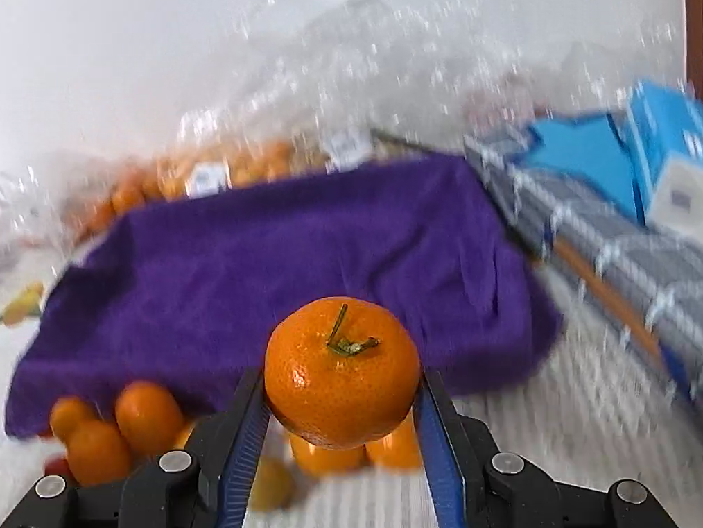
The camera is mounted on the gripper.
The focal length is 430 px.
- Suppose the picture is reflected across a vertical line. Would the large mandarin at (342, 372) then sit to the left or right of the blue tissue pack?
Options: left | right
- right
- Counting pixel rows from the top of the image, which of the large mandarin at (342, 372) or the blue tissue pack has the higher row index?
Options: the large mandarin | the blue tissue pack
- the large mandarin
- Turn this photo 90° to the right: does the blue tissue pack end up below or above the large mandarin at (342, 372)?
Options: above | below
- below
